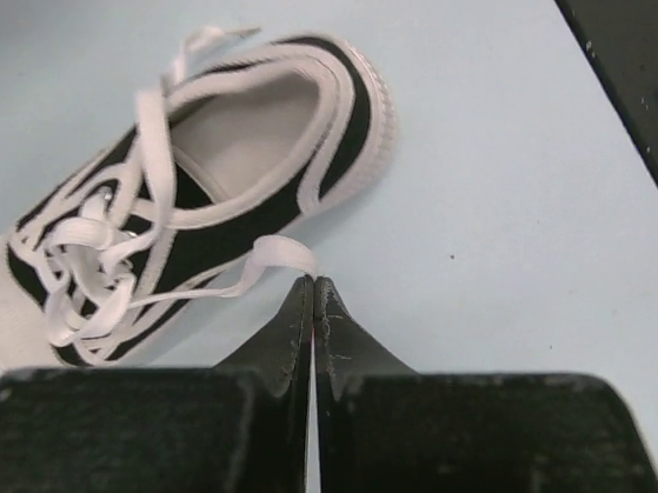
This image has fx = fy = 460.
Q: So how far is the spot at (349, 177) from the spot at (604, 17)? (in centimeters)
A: 14.2 centimeters
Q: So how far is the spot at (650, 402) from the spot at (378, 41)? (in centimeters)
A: 22.7 centimeters
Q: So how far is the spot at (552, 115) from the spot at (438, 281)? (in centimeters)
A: 9.8 centimeters
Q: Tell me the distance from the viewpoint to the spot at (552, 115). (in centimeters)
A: 22.1 centimeters
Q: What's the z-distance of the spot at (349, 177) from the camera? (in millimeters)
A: 192 millimeters
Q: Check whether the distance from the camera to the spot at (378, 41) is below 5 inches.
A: no
